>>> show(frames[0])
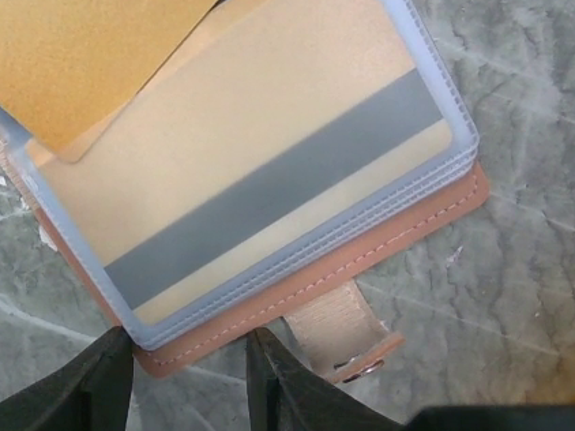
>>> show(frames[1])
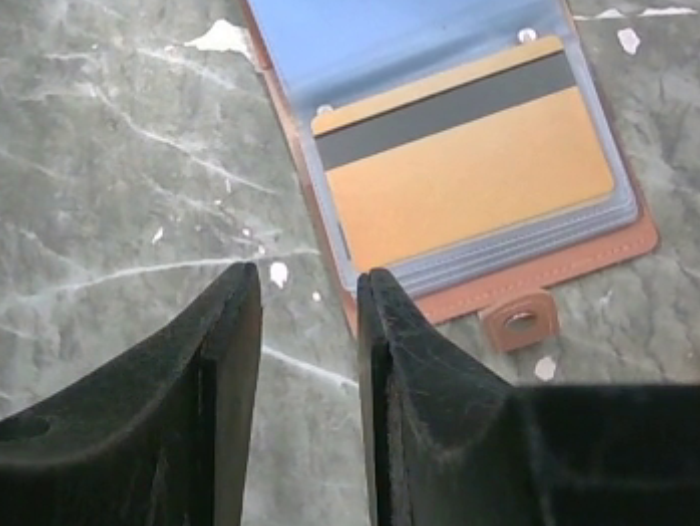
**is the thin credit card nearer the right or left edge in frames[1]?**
Right.

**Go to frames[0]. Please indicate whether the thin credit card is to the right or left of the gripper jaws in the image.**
Left.

